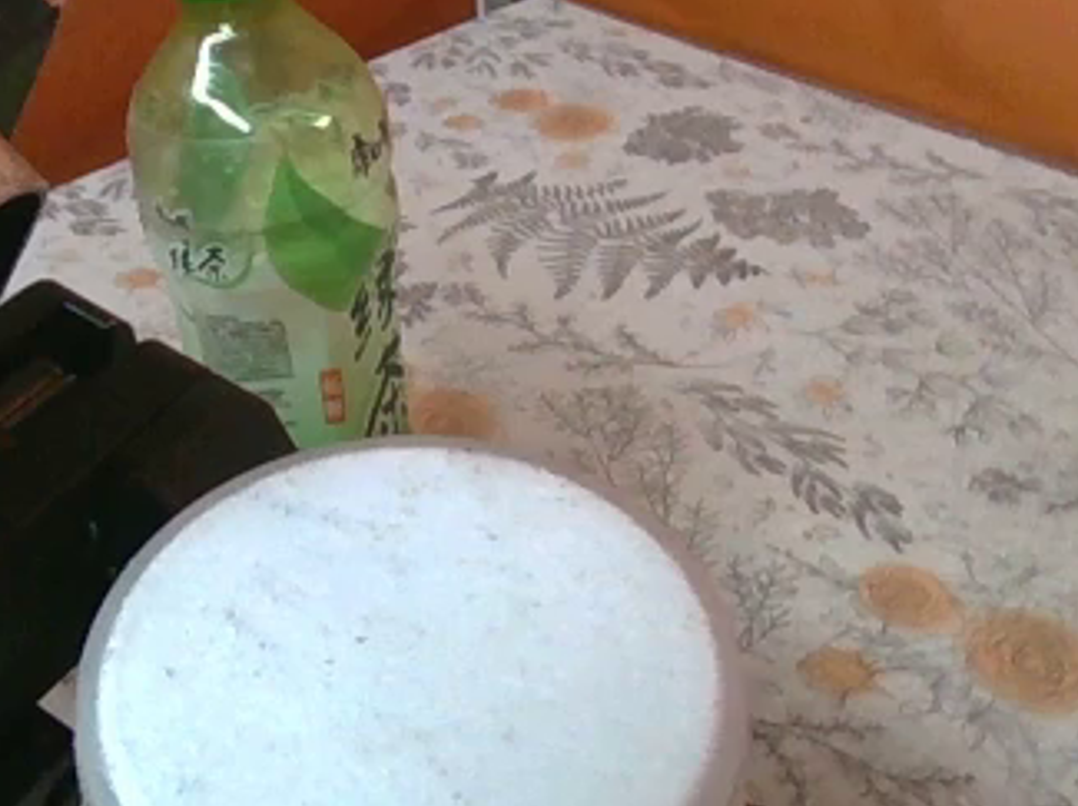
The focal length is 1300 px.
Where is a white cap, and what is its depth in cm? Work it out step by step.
Position in the image: (409, 704)
Edge pixels: (87, 792), (741, 792)
Apparent size = 741 − 87 = 654 px
Actual size ≈ 3.5 cm
Distance = focal length × actual size / apparent size = 1300 × 3.5 / 654 = 7.0 cm
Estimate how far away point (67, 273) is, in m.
0.60
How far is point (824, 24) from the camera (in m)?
0.71
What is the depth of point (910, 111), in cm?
66.3
